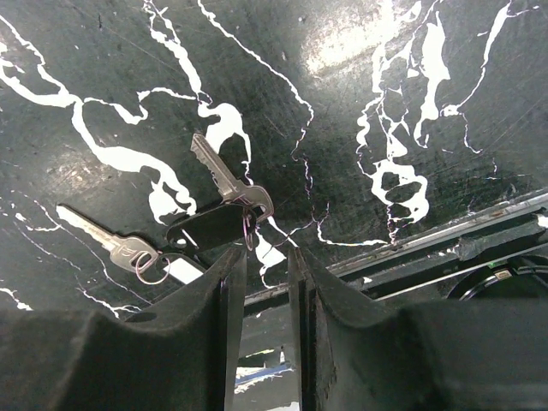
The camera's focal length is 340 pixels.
Calculate the distance from the keys at [221, 180] to pixel [211, 187]. Tell me briefly. roughly 0.6 centimetres
The keys at [221, 180] are how far from the camera? Tell me briefly. Somewhere near 15.5 centimetres.
Please report the distance between the lens and pixel [420, 79]. Answer in a sentence. The depth is 13.4 centimetres.
Depth reading at pixel [217, 14]? Tell me briefly. Around 11.7 centimetres.
Camera-to-pixel [431, 267] range? Tell me briefly. Estimated at 19.9 centimetres.
How far is pixel [211, 187] from where the picture was taken? Tell me briefly. Around 15.7 centimetres.
I need the actual distance from pixel [420, 79] to pixel [501, 265], not the on-screen one. Tell me briefly. 11.7 centimetres or so.
